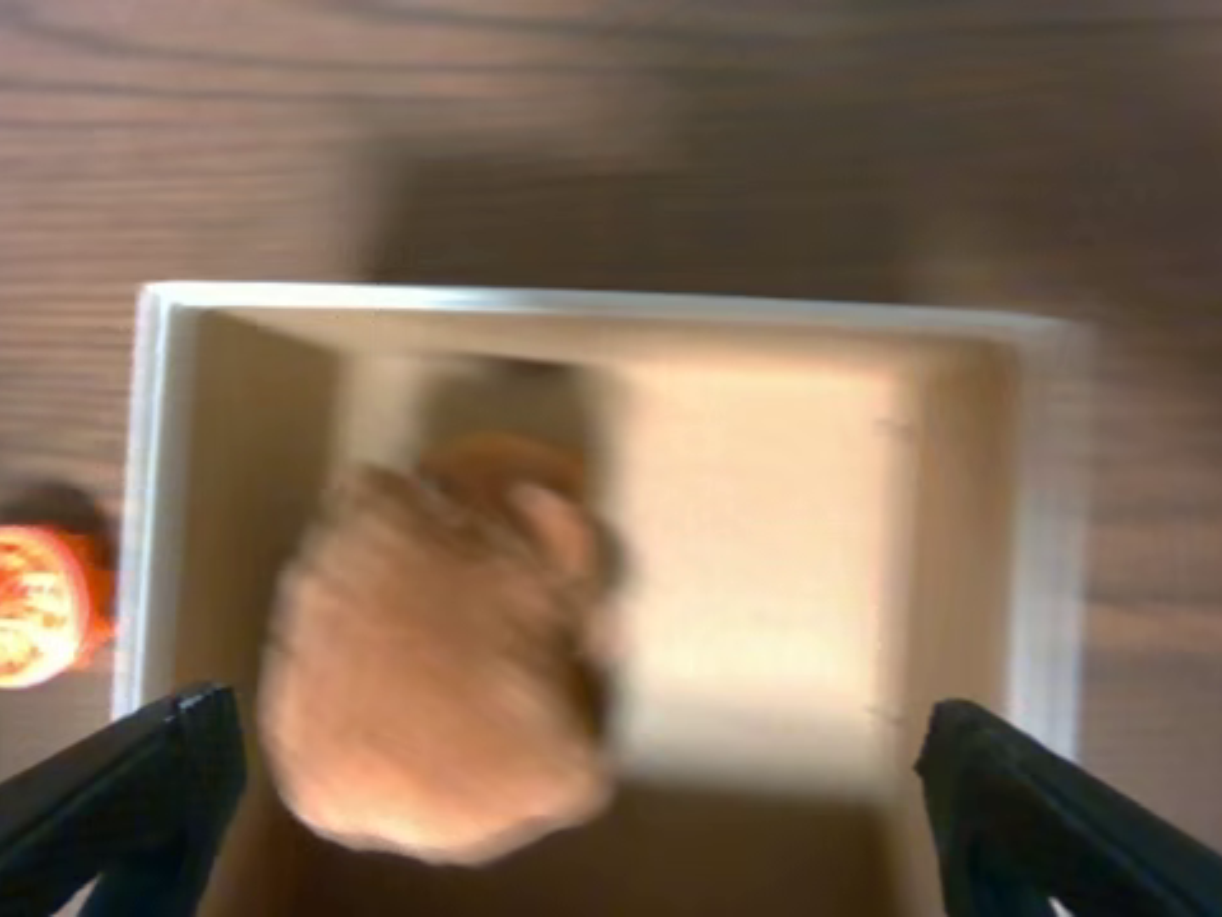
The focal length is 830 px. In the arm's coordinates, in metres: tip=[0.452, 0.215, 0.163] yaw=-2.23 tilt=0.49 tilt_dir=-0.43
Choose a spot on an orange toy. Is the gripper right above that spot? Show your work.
Orange toy: pixel (19, 587)
Where the gripper would land: (644, 593)
Gap right in the picture ≈ -0.199 m
Gap up in the picture ≈ 0.000 m
Picture right, in the arm's axes = (cos(yaw), sin(yaw)) = (cos(-2.23), sin(-2.23)) = (-0.612, -0.790)
Picture up, in the arm's axes = (-sin(yaw), cos(yaw)) = (0.790, -0.612)
Move = gap right × picture right + gap up × picture up = -0.199 × (-0.612, -0.790) + 0.000 × (0.790, -0.612) = (0.122, 0.157) m
Target = tip + move = (0.452, 0.215) + (0.122, 0.157) = (0.574, 0.372) m
Length of the move = √(0.122² + 0.157²) = 0.199 m
Lined up (within 0.02 m)? 0.199 ≥ 0.02, so no
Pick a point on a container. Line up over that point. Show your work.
Container: pixel (828, 441)
Where the gripper would land: (644, 593)
Gap right in the picture ≈ 0.057 m
Gap up in the picture ≈ 0.048 m
Picture right, in the arm's axes = (cos(yaw), sin(yaw)) = (cos(-2.23), sin(-2.23)) = (-0.612, -0.790)
Picture up, in the arm's axes = (-sin(yaw), cos(yaw)) = (0.790, -0.612)
Move = gap right × picture right + gap up × picture up = 0.057 × (-0.612, -0.790) + 0.048 × (0.790, -0.612) = (0.003, -0.074) m
Target = tip + move = (0.452, 0.215) + (0.003, -0.074) = (0.455, 0.141) m
Length of the move = √(0.003² + (-0.074)²) = 0.074 m
Lined up before moving (within 0.02 m)? 0.074 ≥ 0.02, so no
